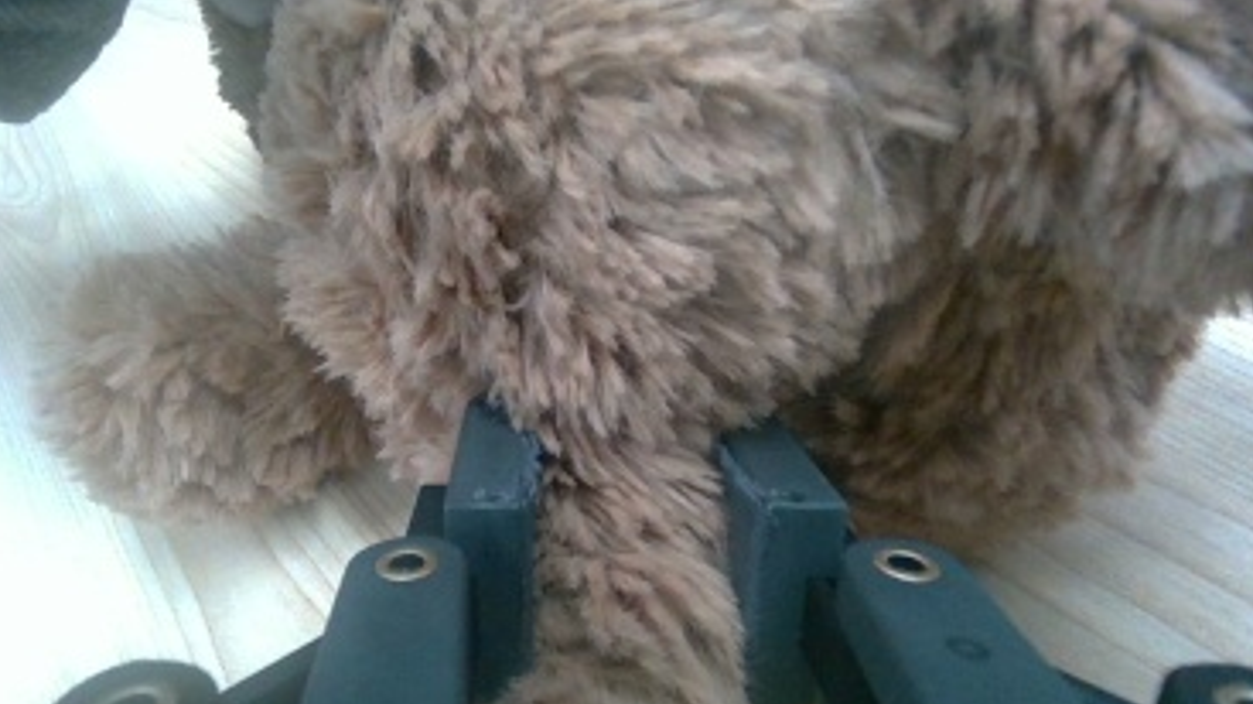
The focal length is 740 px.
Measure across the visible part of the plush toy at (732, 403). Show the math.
Actual size ≈ 17.5 cm
Edges: (46, 403), (1159, 403)
Apparent size = 1159 − 46 = 1113 px
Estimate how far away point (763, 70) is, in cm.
7.6
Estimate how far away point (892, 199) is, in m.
0.082
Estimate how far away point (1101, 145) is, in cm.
7.2
